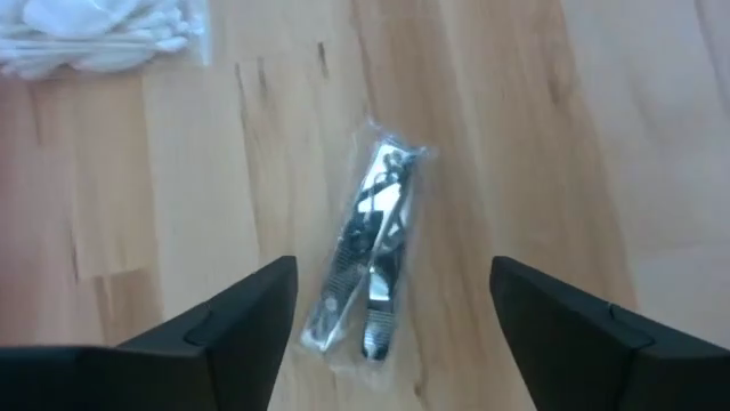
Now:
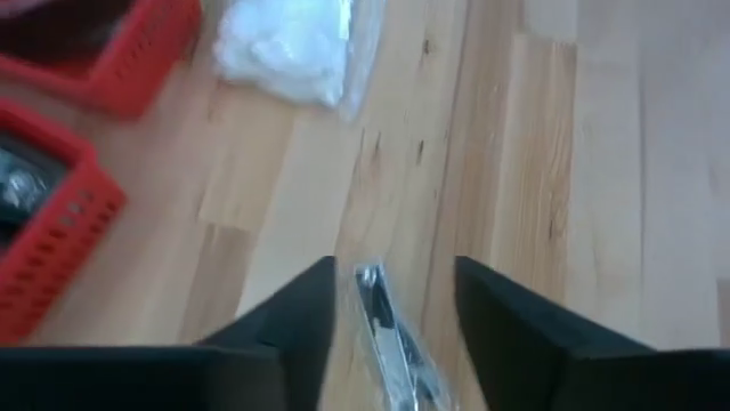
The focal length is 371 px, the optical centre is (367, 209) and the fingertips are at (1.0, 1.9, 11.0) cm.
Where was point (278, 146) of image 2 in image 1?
[137, 137]
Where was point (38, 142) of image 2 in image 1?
out of view
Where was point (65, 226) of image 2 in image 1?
out of view
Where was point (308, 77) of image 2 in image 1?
[116, 24]
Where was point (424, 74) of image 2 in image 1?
out of view
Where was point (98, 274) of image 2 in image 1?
out of view
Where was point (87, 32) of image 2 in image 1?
out of view
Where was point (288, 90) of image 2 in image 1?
[113, 56]
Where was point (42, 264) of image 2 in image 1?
out of view
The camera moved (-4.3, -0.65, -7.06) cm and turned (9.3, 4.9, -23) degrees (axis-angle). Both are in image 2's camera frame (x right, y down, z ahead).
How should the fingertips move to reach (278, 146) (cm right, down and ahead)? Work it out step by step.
Same point in image 1: (137, 137)
Lens distortion: small
Corrected for the turn = (137, 137) rotated by (-9.3, -4.9, 23) degrees = (138, 103)
Shift in x = 138 − 278 = -140 px
Pixels from centre = 138 − 367 = -229 px
Depth = (focal length × move right − pixels from centre × move ahead) ÷ shift = (371 × (-4.3) − (-229) × (-7.06)) ÷ (-140) = (-1595.3 − 1616.74) ÷ (-140) = -3212.04 ÷ (-140) = 22.9 cm
Right of the camera = (x − centre x) × depth ÷ focal length = (278 − 367) × 22.9 ÷ 371 = -5.5 cm
Down from the camera = (y − centre y) × depth ÷ focal length = (146 − 209) × 22.9 ÷ 371 = -3.9 cm
Offset = (right, down, depth) − fingertips = (-5.5, -3.9, 22.9) − (1.0, 1.9, 11.0) = (-6.5, -5.8, 11.9) cm
Between the fingers? no
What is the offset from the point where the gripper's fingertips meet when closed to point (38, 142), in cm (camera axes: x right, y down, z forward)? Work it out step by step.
Same point in image 1: out of view, so can't triangulate
Estimated depth ≈ 18.8 cm
Right of the camera ≈ -16.9 cm
Down from the camera ≈ -3.4 cm
Offset = (right, down, depth) − fingertips = (-16.9, -3.4, 18.8) − (1.0, 1.9, 11.0) = (-17.9, -5.3, 7.8) cm
Between the fingers? no
